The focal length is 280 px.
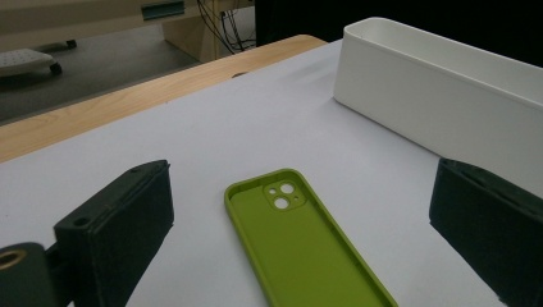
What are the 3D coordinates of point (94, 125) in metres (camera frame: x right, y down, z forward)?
(-0.216, -0.033, 0.335)

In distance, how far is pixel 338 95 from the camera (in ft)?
1.213

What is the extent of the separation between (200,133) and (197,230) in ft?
0.406

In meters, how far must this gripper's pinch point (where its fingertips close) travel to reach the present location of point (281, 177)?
0.152

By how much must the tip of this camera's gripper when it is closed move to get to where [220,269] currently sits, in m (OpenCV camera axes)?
(-0.047, 0.078, 0.090)

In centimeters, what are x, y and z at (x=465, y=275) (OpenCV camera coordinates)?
(15.1, 9.6, 21.5)

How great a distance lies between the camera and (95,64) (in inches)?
63.93

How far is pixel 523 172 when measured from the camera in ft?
0.861

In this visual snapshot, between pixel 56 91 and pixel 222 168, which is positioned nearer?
pixel 222 168

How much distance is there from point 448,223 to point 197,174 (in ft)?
0.731

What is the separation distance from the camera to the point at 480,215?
0.073m

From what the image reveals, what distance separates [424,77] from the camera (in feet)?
0.925

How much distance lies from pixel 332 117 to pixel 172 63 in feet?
5.247

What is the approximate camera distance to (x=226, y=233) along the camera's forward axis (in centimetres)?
22.5

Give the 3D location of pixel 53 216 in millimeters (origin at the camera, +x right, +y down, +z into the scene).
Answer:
(-177, 51, 223)

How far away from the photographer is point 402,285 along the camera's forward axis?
20.5 cm

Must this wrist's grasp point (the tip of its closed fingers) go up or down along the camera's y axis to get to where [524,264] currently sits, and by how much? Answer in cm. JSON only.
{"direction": "down", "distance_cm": 1.8}

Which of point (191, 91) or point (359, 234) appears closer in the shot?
point (359, 234)

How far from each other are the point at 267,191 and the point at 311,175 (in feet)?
0.168

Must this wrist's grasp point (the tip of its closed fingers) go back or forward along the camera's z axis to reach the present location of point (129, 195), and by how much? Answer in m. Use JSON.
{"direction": "back", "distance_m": 0.047}

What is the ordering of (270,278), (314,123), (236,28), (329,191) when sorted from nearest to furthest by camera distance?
(270,278), (329,191), (314,123), (236,28)

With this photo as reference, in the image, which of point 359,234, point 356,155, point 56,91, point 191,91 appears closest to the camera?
point 359,234

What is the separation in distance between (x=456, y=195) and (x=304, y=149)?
22.8 centimetres

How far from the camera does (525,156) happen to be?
254 millimetres

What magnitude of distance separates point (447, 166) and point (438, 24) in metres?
0.987

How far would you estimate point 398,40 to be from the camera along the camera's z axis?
366mm
